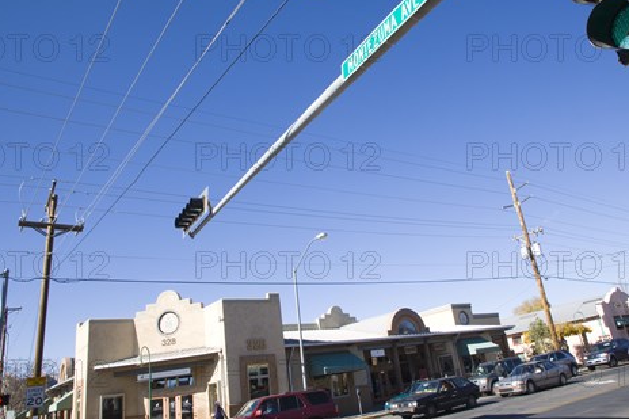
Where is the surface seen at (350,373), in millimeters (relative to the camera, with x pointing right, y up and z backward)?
(2362, -10691, -33513)

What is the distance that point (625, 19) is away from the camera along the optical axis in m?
2.74

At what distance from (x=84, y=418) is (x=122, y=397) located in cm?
207

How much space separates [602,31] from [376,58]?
3.58 m

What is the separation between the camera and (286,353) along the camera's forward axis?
31.1m

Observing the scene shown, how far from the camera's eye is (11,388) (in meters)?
71.6

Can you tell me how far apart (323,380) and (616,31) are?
32.3 meters

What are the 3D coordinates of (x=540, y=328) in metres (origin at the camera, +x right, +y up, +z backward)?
(22.48, -11.86, -50.46)

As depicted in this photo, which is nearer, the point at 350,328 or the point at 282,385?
the point at 282,385

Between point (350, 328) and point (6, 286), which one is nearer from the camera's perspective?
point (6, 286)

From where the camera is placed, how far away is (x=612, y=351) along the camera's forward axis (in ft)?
123

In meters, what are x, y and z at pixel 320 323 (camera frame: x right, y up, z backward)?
(0.56, -10.04, -45.30)

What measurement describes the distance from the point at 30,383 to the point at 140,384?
34.3 feet

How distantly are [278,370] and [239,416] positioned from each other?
12724 mm

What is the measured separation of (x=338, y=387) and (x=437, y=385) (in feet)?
35.7

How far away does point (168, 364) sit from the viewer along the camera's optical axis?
2917 cm

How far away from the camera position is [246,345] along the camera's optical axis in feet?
96.7

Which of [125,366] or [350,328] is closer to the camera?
[125,366]

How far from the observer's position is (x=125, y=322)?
31.5 m

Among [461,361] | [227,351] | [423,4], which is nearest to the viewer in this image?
[423,4]

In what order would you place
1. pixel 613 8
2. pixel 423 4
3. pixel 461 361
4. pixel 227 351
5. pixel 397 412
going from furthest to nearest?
pixel 461 361, pixel 227 351, pixel 397 412, pixel 423 4, pixel 613 8

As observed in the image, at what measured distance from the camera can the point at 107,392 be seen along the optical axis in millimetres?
29056

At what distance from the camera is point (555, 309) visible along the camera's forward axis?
218ft
